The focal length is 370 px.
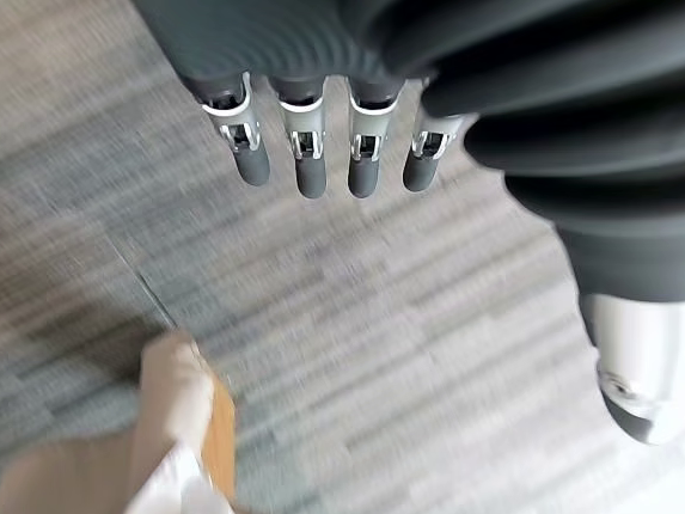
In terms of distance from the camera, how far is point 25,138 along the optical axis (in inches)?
20.54

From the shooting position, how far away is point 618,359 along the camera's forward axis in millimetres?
132

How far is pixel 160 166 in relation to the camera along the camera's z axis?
554 millimetres

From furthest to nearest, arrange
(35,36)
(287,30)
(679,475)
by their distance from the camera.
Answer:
(679,475) → (35,36) → (287,30)

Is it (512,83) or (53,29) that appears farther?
(53,29)

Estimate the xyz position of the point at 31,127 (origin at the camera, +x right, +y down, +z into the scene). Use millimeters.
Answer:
(-405, -168, 519)

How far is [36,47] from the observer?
0.494m

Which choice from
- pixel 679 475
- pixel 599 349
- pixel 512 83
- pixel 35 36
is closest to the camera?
pixel 512 83

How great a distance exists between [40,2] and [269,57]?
58.2 centimetres

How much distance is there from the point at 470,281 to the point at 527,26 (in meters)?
0.674

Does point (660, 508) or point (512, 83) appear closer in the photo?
point (512, 83)

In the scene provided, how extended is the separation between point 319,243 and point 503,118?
1.840ft

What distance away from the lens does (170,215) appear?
0.578 meters

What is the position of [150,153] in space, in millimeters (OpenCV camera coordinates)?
(-268, -143, 548)

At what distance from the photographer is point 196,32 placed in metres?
0.090

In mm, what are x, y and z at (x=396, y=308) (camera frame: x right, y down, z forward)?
(100, 97, 685)

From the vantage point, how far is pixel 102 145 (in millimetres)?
537

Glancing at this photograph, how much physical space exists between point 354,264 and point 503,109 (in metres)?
0.586

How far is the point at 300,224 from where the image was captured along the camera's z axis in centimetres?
61.6

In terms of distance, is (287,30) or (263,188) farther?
(263,188)

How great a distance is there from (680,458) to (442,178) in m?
1.002

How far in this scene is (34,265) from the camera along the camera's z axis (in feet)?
1.874

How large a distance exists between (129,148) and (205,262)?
186 mm
